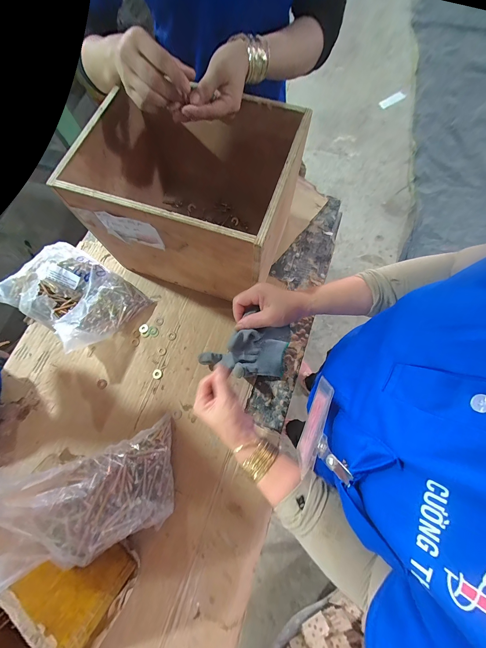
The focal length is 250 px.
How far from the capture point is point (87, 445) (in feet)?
1.570

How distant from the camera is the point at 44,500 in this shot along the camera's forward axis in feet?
1.135

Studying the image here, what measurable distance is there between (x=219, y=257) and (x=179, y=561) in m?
0.515

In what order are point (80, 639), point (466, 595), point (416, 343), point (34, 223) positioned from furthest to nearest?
point (34, 223) > point (80, 639) > point (416, 343) > point (466, 595)

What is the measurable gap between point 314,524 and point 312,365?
1029 mm

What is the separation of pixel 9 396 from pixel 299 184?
813 mm

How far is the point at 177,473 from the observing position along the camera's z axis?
18.38 inches

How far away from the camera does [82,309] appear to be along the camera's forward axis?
0.494 meters

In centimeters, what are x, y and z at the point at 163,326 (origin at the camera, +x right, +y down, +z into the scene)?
(-17.4, 0.6, 54.6)

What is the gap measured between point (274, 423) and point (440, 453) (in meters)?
0.355

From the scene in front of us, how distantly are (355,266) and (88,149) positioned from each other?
1436mm

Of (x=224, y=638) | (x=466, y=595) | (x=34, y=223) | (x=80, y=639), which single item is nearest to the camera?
(x=466, y=595)

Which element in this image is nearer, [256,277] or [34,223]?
[256,277]

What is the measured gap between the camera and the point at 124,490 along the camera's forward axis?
378 millimetres

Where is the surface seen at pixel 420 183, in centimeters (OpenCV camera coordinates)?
(122.0, -96.6, 172.7)

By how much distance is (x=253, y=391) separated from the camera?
507 millimetres

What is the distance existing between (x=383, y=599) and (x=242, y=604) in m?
0.328

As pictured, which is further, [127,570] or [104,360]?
[104,360]

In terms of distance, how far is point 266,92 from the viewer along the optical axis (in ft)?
1.583

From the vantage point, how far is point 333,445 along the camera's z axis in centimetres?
24.9

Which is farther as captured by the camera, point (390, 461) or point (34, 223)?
point (34, 223)

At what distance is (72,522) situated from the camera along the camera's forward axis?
1.153ft

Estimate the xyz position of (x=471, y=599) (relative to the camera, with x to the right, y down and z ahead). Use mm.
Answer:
(119, 144, 131)
